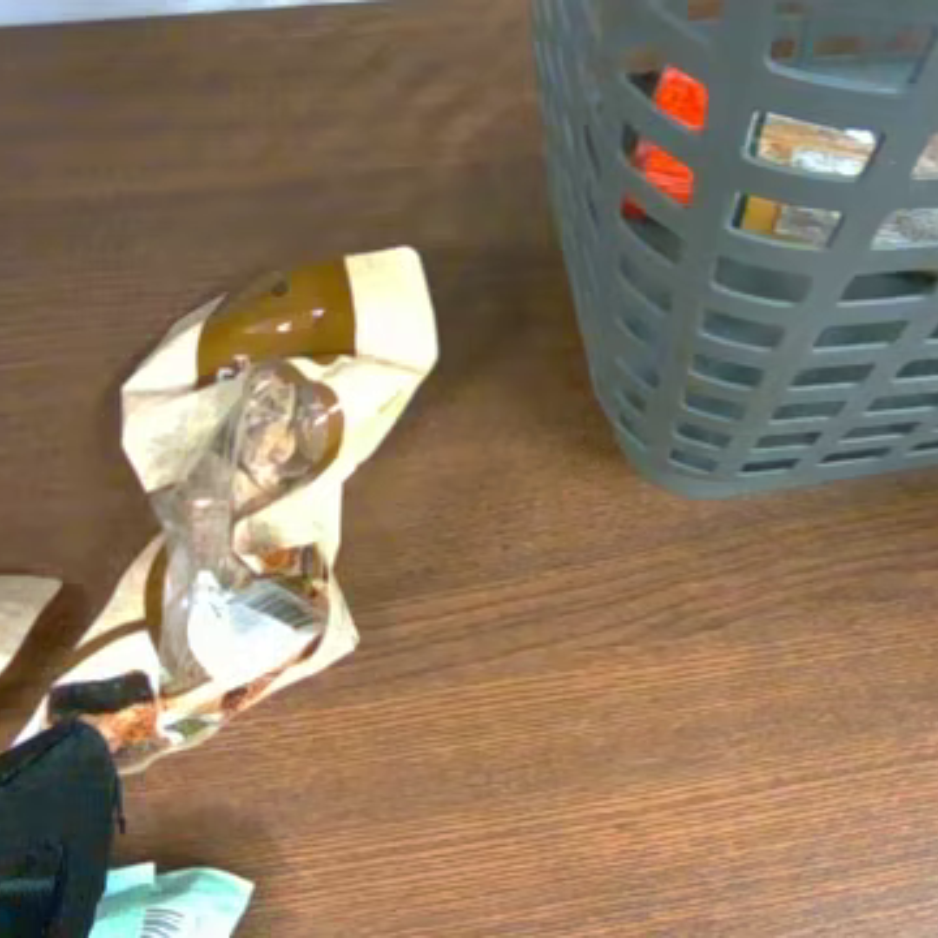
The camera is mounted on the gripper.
Query: Tell me whether the tan snack packet at (269, 389) is left or right of the end effector.
Result: Left, as far as I can tell.
Query: Going 350 mm along the direction the fingers point: short of the tan snack packet at (269, 389) still? (yes/no)
Result: No
